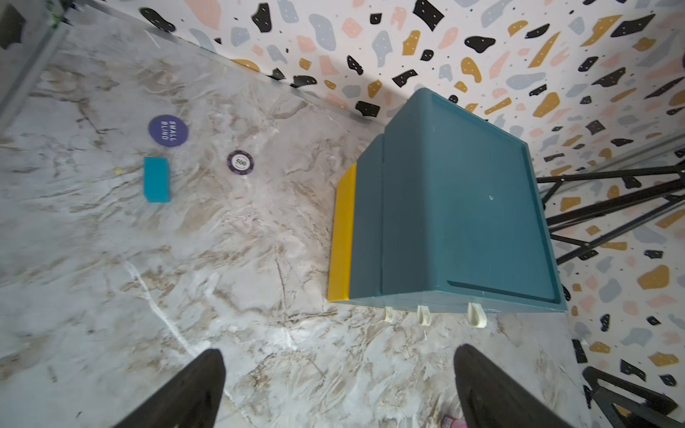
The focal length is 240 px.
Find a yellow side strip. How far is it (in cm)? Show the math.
Location: (343, 220)
Opposite edges: (338, 300), (346, 172)
Size in pixels = sqrt((346 - 338)**2 + (300 - 172)**2) = 128 px
Physical size ~ 18.9 cm
Distance from the camera = focal length * physical size / size in pixels = 240 * 18.9 / 128 = 35.4 cm
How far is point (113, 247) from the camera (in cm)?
28.5
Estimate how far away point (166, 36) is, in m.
0.393
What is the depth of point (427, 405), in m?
0.392
